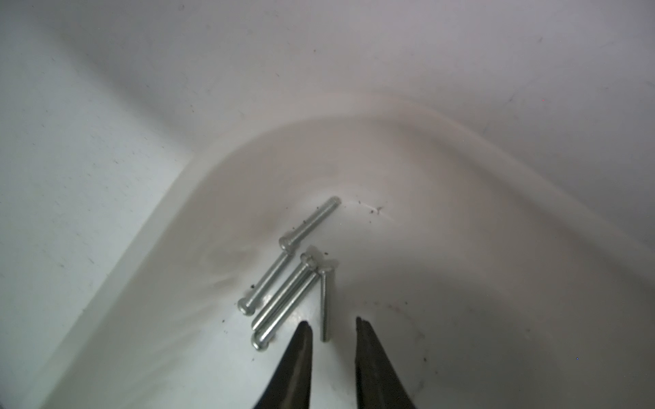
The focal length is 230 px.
Give the depth of pixel 554,60 relative to the camera. 10.9 centimeters
Need the camera-distance difference: pixel 345,356 minus pixel 277,373. 4.0 centimeters
Let me know the depth of pixel 590,337. 9.7 centimeters
Estimate how far pixel 590,337 lies from pixel 98,218 in the physical scene. 24.9 centimeters
Would you say pixel 425,295 sits under 20 centimeters away from the camera? yes
Estimate how far from the lens pixel 98,218 is. 13.1 centimeters
What's the 3D distance pixel 321,258 to pixel 345,356? 4.4 centimeters
Range to pixel 321,258? 11.3 centimeters
